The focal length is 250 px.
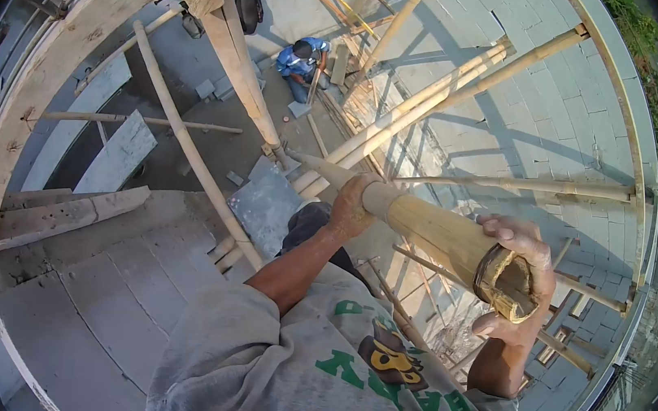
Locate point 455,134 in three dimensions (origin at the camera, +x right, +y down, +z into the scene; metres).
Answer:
(1.374, -0.788, 2.422)

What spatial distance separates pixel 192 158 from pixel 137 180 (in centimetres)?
172.9

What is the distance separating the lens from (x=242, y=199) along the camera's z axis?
44.05 inches

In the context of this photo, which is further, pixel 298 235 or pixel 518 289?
pixel 298 235

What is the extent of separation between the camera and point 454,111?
222.9cm

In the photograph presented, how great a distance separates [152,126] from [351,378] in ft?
10.387

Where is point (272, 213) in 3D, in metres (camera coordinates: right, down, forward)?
(-0.264, 0.037, 1.152)

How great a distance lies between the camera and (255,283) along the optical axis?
0.338 metres

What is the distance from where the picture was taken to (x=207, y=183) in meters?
1.082

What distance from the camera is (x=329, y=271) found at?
0.508 meters

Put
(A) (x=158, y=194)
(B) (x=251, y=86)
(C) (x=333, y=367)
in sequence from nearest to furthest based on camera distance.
1. (C) (x=333, y=367)
2. (B) (x=251, y=86)
3. (A) (x=158, y=194)

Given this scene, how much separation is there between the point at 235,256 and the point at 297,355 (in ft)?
3.402

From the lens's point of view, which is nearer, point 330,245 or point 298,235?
point 330,245

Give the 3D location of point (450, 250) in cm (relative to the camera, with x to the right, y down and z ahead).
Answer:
(11.3, 4.1, 21.0)

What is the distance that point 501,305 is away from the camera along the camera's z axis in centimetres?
14.1

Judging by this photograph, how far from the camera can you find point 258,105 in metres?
0.591

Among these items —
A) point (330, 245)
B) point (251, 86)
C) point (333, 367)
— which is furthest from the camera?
point (251, 86)

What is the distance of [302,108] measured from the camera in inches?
99.53

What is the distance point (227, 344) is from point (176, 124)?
118.6cm

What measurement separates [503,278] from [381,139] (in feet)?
3.856

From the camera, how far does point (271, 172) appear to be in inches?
45.49

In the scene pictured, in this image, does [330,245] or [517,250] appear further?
[330,245]

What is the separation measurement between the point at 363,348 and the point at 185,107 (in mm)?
2888
